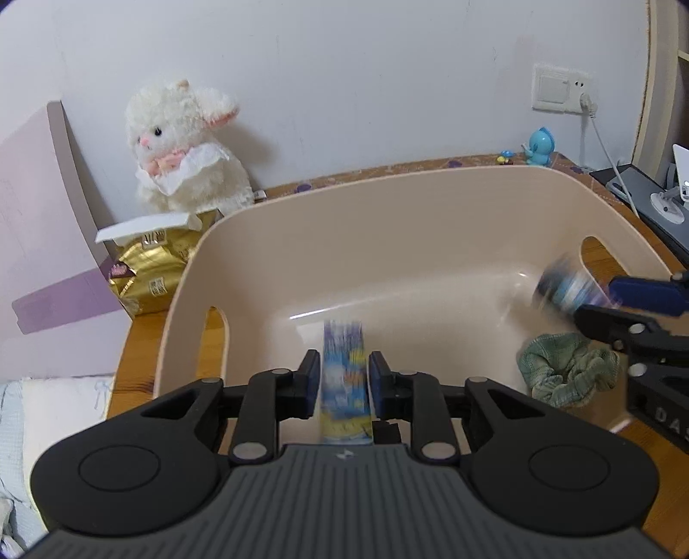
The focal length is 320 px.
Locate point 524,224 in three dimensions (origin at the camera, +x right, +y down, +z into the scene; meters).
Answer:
(0.163, -0.051, 0.258)

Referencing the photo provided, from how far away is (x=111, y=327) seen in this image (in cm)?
48.8

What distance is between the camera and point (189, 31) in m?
0.302

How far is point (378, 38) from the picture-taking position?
36.0 cm

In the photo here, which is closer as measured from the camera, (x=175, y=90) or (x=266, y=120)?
(x=175, y=90)

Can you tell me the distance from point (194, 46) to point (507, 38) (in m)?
0.479

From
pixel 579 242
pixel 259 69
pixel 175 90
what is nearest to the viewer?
pixel 579 242

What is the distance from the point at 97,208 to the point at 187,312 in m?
0.475

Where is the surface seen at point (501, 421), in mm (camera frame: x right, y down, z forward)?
(38, 34, 67)

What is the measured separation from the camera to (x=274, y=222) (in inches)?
9.19

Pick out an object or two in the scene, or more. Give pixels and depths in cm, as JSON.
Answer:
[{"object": "beige tub", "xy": [408, 241], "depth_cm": 26.3}]

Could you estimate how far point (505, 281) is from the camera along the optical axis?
0.946 ft

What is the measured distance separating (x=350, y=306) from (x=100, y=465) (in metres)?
0.256

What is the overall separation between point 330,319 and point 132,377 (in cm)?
21.9

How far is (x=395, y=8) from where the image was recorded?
32.7cm

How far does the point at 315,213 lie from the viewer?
0.775 feet

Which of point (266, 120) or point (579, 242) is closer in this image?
point (579, 242)

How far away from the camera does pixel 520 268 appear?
0.285m
